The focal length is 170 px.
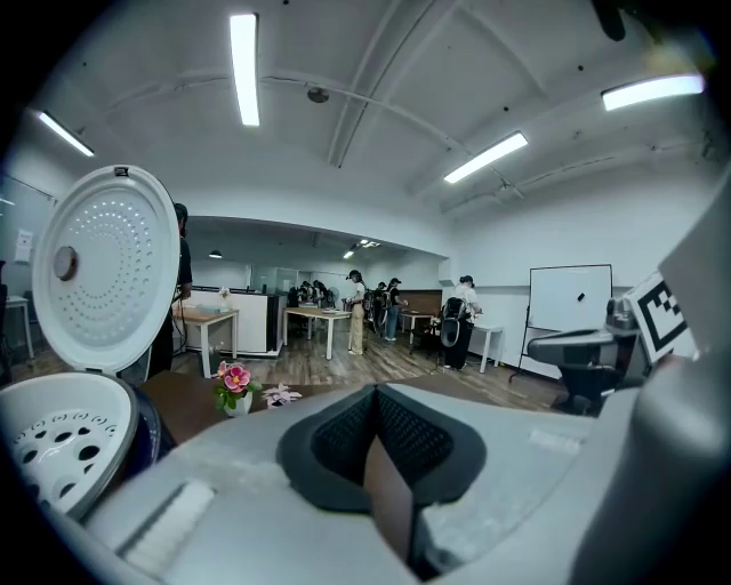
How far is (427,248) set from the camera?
339.6 centimetres

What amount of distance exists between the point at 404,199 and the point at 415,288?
2.561 metres

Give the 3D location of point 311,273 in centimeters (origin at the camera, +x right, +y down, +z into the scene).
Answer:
(-178.2, -70.9, 485.6)

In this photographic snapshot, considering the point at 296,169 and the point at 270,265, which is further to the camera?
the point at 270,265

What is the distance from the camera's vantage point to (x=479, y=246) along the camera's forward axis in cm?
306.7

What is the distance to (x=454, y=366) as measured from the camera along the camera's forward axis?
2.524 meters

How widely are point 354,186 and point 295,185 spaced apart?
3.363ft

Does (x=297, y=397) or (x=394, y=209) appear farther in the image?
(x=394, y=209)

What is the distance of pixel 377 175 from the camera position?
290.0 cm

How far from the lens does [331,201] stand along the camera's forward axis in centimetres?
263.9

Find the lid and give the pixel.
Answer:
(105,270)

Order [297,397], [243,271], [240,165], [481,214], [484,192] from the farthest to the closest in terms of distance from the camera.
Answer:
[243,271] → [481,214] → [484,192] → [240,165] → [297,397]

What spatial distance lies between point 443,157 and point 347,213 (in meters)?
1.827

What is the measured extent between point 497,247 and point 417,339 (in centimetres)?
265.7

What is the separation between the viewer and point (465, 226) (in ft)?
11.140

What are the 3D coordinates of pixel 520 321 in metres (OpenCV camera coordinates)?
(2.394, 0.385, 2.276)

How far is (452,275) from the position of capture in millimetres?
3566

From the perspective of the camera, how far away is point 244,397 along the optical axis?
12.87 inches
